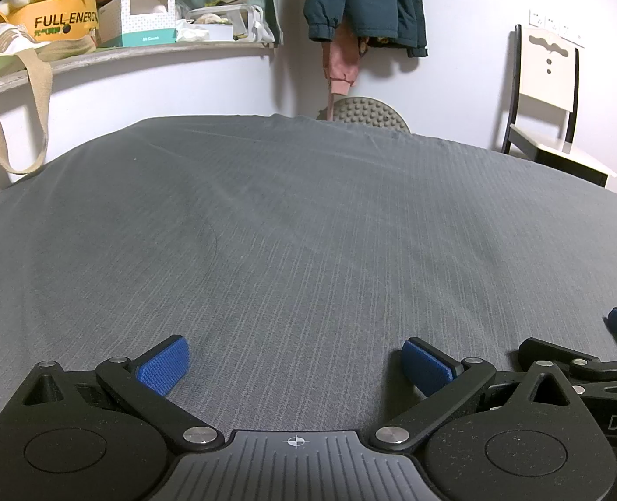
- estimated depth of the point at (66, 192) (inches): 10.9
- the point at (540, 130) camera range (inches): 48.4
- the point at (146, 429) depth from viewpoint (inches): 2.3
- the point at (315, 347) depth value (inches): 5.9
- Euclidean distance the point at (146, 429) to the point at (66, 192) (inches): 12.9
